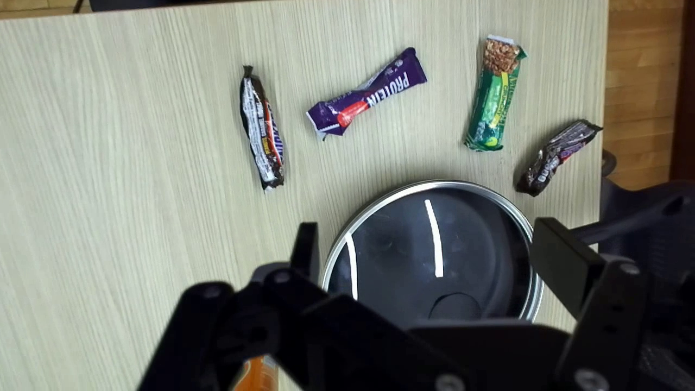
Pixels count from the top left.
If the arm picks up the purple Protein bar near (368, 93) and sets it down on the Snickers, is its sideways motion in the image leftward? yes
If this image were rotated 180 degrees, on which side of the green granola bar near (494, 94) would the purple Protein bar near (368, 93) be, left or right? right
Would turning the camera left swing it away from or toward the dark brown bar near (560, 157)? away from
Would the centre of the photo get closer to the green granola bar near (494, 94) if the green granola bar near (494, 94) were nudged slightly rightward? no
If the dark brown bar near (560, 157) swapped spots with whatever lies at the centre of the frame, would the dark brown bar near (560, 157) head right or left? left
